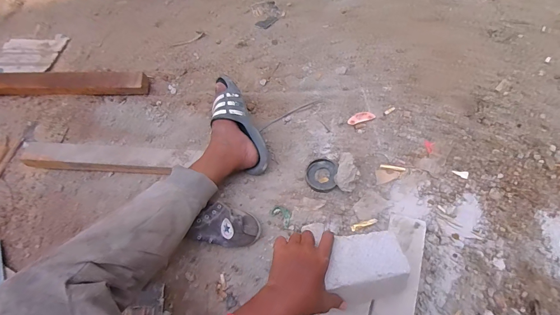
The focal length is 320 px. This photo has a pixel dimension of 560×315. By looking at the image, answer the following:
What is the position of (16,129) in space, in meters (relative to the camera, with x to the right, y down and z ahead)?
(-0.755, -0.079, 0.910)

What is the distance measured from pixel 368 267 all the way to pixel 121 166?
0.628 m

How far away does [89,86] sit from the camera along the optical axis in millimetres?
946

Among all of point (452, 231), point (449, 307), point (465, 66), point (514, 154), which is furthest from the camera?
point (465, 66)

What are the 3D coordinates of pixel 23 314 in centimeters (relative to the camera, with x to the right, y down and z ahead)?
(-33.8, 20.6, 41.9)

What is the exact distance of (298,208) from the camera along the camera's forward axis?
743 mm

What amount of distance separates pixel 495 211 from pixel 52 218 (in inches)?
40.98

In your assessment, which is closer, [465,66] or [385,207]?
[385,207]

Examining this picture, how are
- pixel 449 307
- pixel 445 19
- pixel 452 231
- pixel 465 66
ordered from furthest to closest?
pixel 445 19
pixel 465 66
pixel 452 231
pixel 449 307

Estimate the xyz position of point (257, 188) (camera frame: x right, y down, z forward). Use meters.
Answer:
(-0.054, 0.075, 0.777)

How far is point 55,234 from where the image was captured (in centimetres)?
76.4

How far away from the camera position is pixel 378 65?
93.6 centimetres

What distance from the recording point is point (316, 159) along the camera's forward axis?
2.617 feet

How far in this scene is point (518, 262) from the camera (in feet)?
2.138

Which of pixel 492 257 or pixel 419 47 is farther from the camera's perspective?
pixel 419 47

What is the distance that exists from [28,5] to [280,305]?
1444 mm

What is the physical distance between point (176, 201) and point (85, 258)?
17.7 centimetres

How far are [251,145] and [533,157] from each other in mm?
667

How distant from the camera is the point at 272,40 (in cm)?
102.1

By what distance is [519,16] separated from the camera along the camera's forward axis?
100.1 cm

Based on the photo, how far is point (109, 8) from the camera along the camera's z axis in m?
1.182

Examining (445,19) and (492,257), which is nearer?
(492,257)

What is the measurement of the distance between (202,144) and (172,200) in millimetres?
268
